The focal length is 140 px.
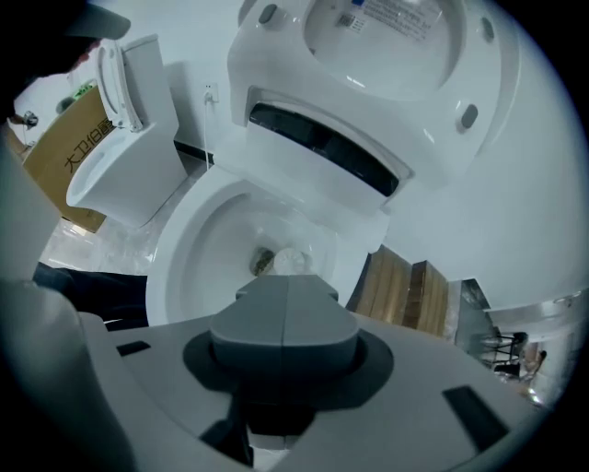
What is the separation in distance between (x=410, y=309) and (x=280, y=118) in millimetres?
948

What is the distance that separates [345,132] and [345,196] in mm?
110

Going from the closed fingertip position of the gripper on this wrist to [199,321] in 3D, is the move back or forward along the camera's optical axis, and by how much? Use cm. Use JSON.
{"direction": "back", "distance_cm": 3.6}

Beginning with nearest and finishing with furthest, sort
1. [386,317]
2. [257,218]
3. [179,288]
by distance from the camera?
[179,288]
[257,218]
[386,317]

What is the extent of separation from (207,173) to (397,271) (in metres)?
0.91

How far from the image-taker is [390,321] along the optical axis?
0.55m

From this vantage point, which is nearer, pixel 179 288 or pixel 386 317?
pixel 179 288

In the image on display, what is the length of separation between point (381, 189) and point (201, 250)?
1.314ft

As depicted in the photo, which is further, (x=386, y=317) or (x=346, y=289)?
(x=386, y=317)

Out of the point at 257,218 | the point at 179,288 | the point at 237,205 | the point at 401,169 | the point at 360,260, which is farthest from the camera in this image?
the point at 257,218

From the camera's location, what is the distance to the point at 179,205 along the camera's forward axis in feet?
0.76

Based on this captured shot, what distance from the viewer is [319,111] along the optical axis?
0.541ft

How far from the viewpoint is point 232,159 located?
251mm

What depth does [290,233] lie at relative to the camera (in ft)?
1.31

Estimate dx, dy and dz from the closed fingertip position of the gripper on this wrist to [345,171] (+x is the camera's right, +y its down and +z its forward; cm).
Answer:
(9.5, -16.1, 10.0)

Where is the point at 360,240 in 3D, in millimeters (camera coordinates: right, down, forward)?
(142, 4, 271)

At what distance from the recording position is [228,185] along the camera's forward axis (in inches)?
10.54

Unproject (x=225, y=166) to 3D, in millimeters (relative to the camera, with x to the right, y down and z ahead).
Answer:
(-142, -153, 261)

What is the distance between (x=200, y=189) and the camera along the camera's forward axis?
0.818ft

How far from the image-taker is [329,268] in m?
0.28

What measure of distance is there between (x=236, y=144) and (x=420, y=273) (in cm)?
100.3

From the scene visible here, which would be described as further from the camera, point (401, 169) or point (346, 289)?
point (346, 289)

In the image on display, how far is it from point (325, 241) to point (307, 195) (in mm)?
125

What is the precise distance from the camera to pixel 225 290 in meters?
0.36

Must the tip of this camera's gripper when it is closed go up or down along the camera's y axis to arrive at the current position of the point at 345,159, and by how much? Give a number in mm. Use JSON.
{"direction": "up", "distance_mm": 179}

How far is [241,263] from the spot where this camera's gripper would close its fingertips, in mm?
350

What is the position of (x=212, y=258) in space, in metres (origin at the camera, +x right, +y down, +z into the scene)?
(-0.210, 0.054, 0.336)
